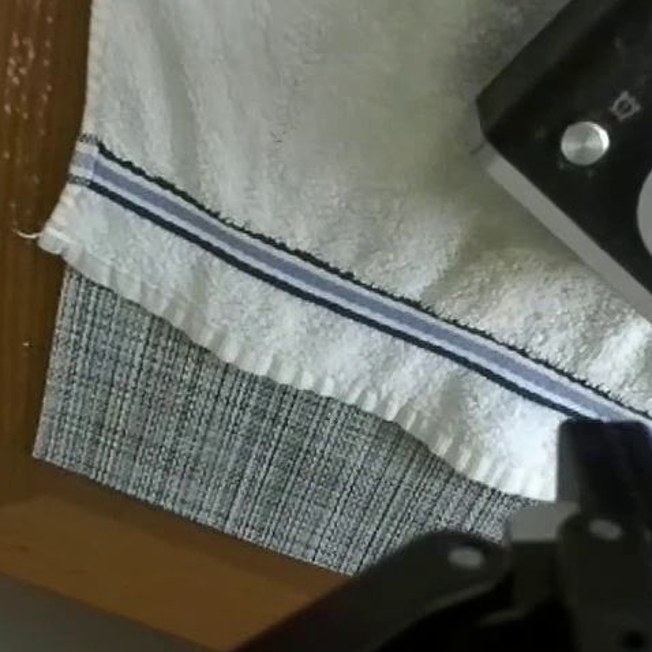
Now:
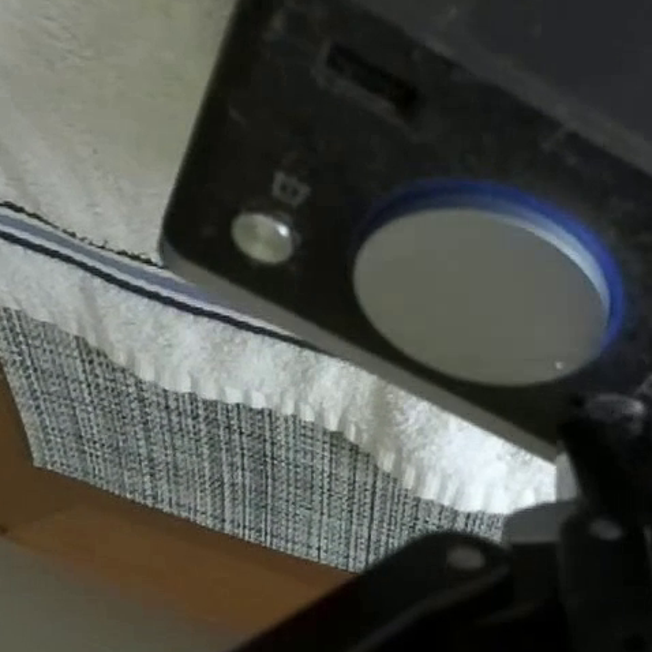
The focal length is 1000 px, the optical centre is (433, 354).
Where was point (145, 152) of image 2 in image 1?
[328, 142]
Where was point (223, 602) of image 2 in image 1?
[180, 627]
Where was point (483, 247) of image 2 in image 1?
out of view
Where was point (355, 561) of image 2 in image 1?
[349, 562]
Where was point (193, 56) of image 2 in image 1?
[413, 65]
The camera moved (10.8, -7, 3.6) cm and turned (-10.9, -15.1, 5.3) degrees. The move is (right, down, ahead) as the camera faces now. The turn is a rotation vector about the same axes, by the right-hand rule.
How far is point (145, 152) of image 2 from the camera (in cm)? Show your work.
Match in image 1: (328, 142)
Lens distortion: small
With the camera's turn undone = (328, 142) rotated by (10.9, 15.1, -5.3) degrees = (566, -71)
Shift in x = 566 - 145 = 421 px
Pixels from centre = 566 - 433 = 133 px
Depth = (focal length · move right - pixels from centre · move ahead) / shift = (1000 · 10.8 - 133 · 3.6) / 421 = (10800 - 478.8) / 421 = 10321.2 / 421 = 24.5 cm
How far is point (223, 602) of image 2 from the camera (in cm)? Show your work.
Match in image 1: (180, 627)
Lens distortion: small
With the camera's turn undone = (180, 627) rotated by (10.9, 15.1, -5.3) degrees = (469, 434)
Shift in x = 469 - 223 = 246 px
Pixels from centre = 469 - 433 = 36 px
Depth = (focal length · move right - pixels from centre · move ahead) / shift = (1000 · 10.8 - 36 · 3.6) / 246 = (10800 - 129.6) / 246 = 10670.4 / 246 = 43.4 cm
